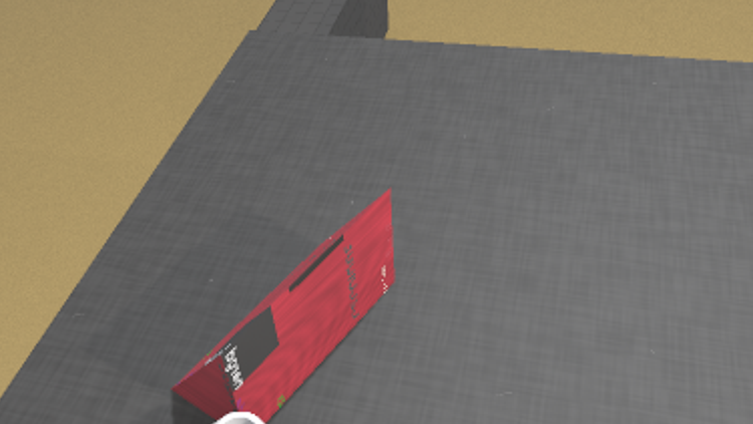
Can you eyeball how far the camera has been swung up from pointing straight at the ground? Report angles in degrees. 48 degrees
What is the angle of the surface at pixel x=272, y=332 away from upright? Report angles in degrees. 0 degrees
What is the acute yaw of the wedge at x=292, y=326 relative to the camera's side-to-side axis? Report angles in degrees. 55 degrees
